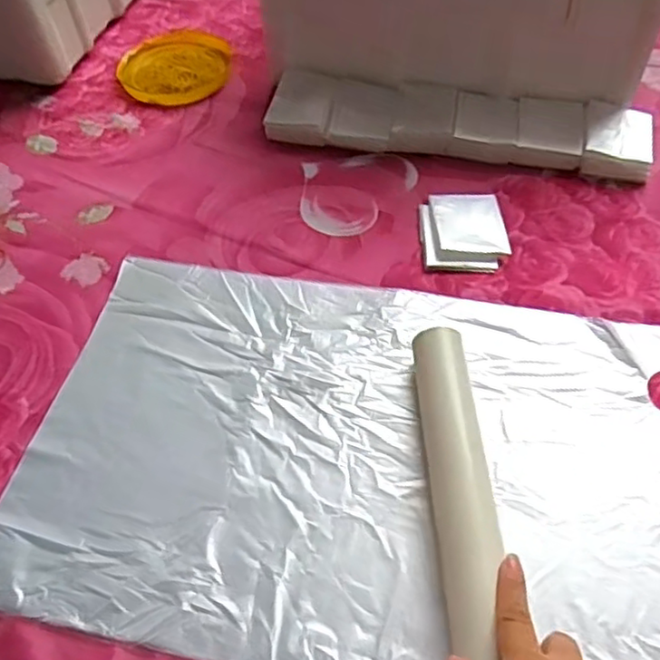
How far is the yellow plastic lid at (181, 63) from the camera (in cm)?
79.5
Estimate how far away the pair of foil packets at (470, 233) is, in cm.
58.4
